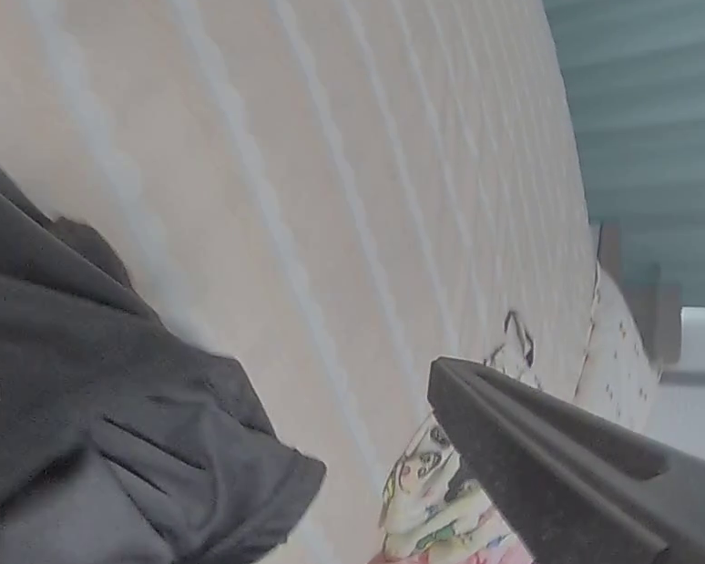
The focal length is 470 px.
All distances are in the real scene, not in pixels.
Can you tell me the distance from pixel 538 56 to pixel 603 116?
2.197 feet

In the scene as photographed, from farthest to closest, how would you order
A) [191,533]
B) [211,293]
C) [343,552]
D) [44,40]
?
[343,552]
[211,293]
[191,533]
[44,40]

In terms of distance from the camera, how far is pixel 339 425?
352mm

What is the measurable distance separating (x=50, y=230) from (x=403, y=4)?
0.377 m

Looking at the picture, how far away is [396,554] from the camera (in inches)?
16.98

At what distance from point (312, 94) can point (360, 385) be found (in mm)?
213

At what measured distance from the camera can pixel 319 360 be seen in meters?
0.323

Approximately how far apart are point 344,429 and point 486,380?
279 mm

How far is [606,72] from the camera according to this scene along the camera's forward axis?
1.292 m

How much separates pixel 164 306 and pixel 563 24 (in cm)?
145.4

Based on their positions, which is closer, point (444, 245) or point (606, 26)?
point (444, 245)

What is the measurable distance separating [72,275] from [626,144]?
5.370 feet

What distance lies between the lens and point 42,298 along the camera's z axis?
0.137 metres

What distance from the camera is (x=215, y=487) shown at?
20.3 cm

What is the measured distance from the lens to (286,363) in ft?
0.970

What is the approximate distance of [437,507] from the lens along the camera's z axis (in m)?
0.431

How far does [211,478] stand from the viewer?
20.2 cm

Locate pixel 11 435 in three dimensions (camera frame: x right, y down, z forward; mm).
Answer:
(-111, 61, 139)

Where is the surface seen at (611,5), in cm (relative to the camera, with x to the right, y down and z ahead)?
(77.3, -69.4, 115.1)

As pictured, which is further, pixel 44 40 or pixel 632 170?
pixel 632 170

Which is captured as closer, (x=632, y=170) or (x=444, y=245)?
(x=444, y=245)

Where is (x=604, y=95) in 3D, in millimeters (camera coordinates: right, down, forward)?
(787, -502, 1339)

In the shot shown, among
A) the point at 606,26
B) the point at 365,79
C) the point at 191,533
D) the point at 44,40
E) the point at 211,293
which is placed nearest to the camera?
the point at 44,40
